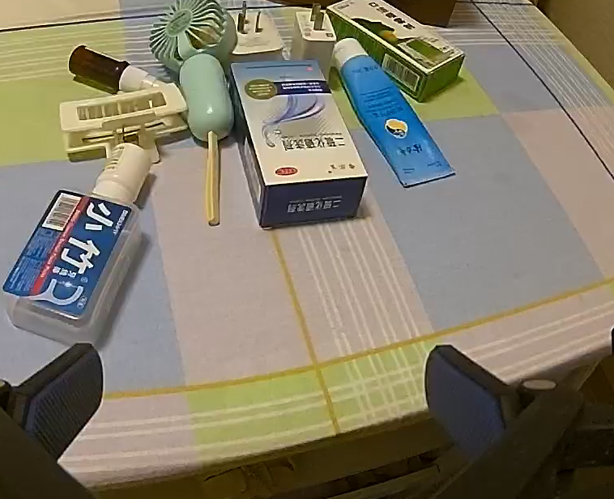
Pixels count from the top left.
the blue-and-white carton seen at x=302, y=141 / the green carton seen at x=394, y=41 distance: 164 millimetres.
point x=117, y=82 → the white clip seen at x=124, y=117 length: 65 millimetres.
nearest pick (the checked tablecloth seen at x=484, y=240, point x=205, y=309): Point x=205, y=309.
